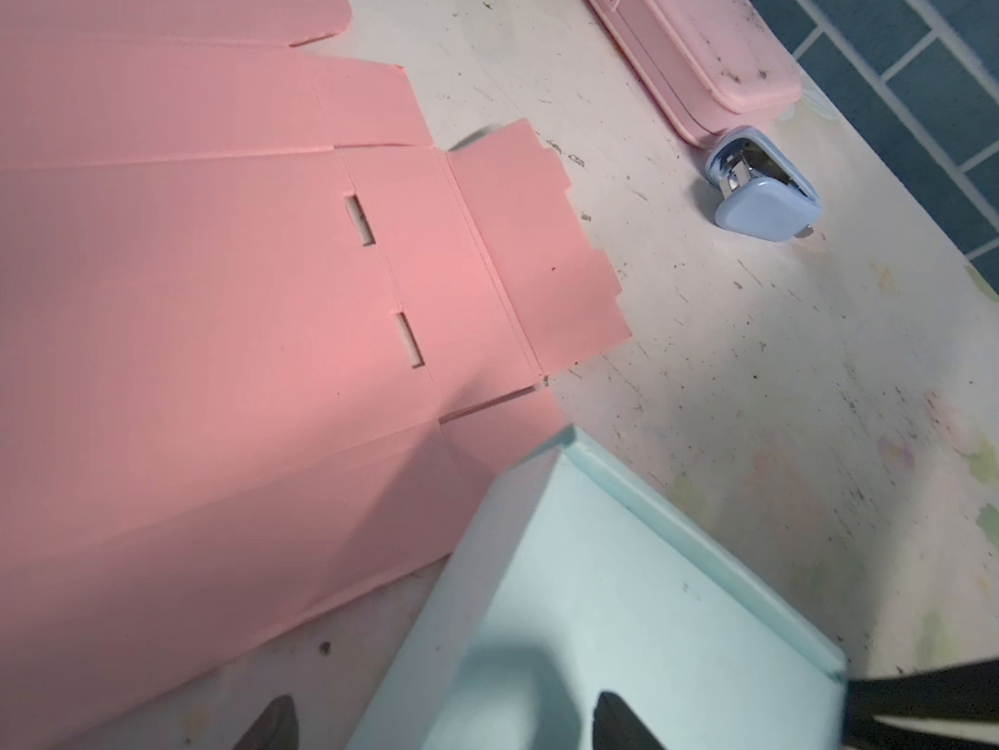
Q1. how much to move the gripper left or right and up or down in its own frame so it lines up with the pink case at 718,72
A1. 14.4 centimetres right, then 13.7 centimetres up.

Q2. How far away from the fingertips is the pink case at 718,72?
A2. 30.6 centimetres.

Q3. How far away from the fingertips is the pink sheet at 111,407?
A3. 11.1 centimetres.

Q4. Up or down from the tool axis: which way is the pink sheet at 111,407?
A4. Up.

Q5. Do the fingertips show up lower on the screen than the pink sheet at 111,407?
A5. Yes.

